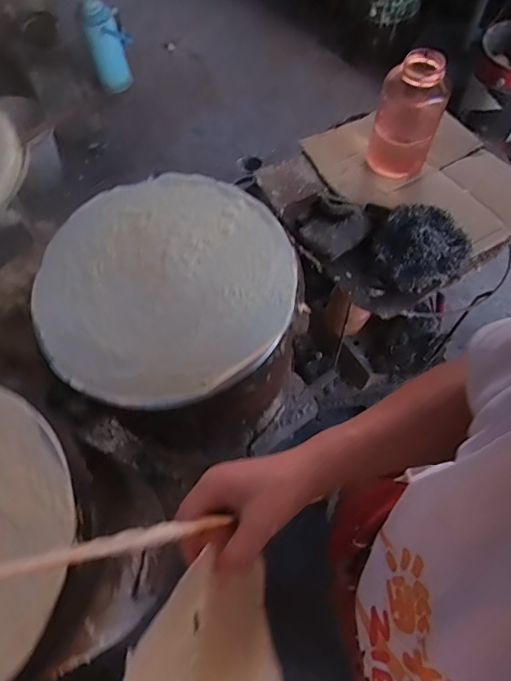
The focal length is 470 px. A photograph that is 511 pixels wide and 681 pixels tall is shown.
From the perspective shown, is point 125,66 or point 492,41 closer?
point 492,41

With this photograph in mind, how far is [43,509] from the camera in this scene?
517mm

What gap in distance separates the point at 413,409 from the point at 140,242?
47.8cm

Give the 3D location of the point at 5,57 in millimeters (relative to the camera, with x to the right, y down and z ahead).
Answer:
(-959, -1088, 1821)

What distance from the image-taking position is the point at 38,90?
1.885 m

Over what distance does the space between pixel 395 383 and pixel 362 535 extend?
607 millimetres

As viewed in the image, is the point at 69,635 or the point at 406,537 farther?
the point at 69,635

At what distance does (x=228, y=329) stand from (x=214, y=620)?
365mm

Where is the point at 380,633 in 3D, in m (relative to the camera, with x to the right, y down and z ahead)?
(0.082, 0.192, 0.311)

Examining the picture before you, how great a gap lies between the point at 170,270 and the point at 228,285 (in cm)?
8.7

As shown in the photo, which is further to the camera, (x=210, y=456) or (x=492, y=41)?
(x=492, y=41)

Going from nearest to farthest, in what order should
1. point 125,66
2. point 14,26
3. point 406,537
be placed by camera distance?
point 406,537
point 14,26
point 125,66

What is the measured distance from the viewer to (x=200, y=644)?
0.330 metres

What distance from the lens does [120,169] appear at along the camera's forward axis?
86.89 inches

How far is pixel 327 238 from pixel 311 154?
213 millimetres

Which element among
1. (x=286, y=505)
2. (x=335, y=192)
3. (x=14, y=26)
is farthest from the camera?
(x=14, y=26)

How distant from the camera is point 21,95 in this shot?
74.31 inches

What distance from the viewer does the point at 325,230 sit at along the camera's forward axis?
0.830m

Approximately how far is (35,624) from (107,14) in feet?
7.778

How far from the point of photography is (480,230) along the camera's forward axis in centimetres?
86.7

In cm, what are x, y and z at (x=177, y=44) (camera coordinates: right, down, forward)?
(-40.3, -152.4, 243.7)

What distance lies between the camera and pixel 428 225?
779mm

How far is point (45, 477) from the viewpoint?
21.07 inches
